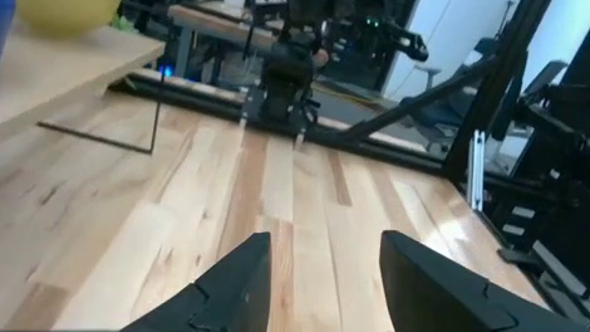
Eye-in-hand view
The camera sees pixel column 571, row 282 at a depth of 102.8 inches.
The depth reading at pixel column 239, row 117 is 30.5 inches.
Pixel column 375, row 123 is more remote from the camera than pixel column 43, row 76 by 19.7 inches.
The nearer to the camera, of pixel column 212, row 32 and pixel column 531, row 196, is pixel column 531, row 196.
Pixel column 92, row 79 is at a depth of 12.5 inches.
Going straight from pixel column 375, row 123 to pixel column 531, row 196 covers 14.6 inches.
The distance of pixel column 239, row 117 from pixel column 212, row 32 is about 63.8 inches.
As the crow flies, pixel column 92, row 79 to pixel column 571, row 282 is 123.3 inches.
